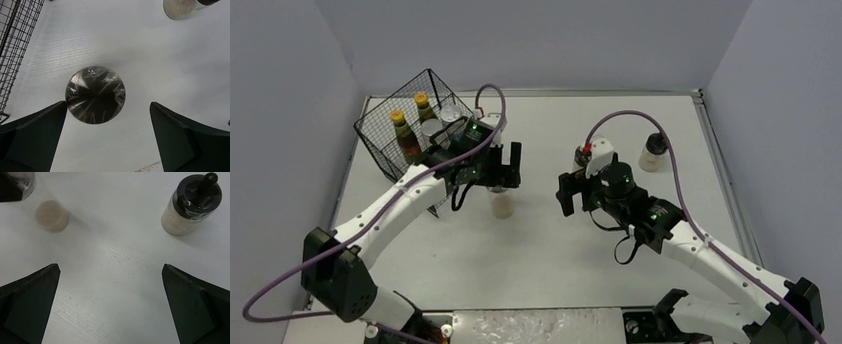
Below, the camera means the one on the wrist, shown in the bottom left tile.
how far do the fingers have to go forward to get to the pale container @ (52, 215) around 0.162 m
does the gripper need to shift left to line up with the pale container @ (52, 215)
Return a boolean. true
